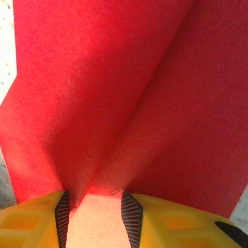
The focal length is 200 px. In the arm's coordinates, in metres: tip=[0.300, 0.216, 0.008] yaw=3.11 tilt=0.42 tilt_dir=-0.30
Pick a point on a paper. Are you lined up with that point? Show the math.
Paper: at (100, 92)
Spot straight below the gripper: (100, 198)
Offset right in the image: about 0.000 m
Offset up in the image: about 0.050 m
Image right, in the arm's axes = (cos(yaw), sin(yaw)) = (cos(3.11), sin(3.11)) = (-1.000, 0.032)
Image up, in the arm's axes = (-sin(yaw), cos(yaw)) = (-0.032, -1.000)
Move = offset right * image right + offset up * image up = 0.000 * (-1.000, 0.032) + 0.050 * (-0.032, -1.000) = (-0.002, -0.050) m
Target = tip + move = (0.300, 0.216) + (-0.002, -0.050) = (0.298, 0.166) m
Length of the move = sqrt((-0.002)^2 + (-0.050)^2) = 0.050 m
Lined up (within 0.02 m)? 0.050 >= 0.02, so no
